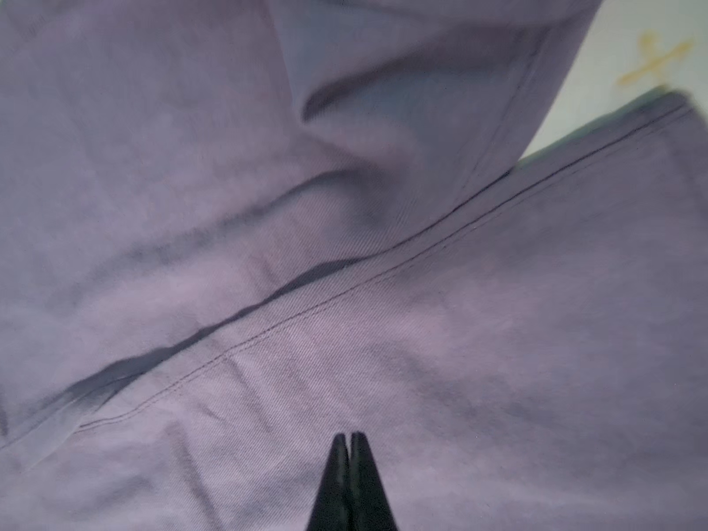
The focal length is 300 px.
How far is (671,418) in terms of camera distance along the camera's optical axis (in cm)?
14.0

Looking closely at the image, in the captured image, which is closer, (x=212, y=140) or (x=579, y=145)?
(x=579, y=145)

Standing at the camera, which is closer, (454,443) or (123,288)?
(454,443)

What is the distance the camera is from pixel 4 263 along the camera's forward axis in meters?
0.196

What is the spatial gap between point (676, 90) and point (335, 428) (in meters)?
0.211

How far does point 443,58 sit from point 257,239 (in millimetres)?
121

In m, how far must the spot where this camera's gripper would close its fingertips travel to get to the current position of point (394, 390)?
0.072

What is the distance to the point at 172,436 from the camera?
18.6 cm

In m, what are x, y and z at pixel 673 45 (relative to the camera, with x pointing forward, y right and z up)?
(0.125, 0.127, 0.082)

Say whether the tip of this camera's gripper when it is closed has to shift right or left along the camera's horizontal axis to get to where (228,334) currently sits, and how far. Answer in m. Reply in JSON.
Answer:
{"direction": "left", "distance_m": 0.070}

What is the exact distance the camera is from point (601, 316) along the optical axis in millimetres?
140

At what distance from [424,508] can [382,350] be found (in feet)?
0.287

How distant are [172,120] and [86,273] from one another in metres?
0.108

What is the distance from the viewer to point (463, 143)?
14.1 centimetres

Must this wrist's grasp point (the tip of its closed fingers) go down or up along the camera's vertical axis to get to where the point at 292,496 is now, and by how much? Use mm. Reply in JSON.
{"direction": "down", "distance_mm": 76}

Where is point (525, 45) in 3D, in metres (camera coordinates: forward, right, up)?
(0.133, 0.073, 0.088)

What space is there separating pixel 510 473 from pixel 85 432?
10.79 inches

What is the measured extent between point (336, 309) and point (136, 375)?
14.1 centimetres

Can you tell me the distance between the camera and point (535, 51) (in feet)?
0.434

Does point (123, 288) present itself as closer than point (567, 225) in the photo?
No

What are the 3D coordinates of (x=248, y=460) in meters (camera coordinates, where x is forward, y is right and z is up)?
(0.177, -0.064, -0.112)

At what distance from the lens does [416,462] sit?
161 mm

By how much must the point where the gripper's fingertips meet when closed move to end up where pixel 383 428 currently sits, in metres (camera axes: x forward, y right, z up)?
(0.069, 0.020, -0.030)

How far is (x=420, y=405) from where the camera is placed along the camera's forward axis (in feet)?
0.517

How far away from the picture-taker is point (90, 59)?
167 millimetres
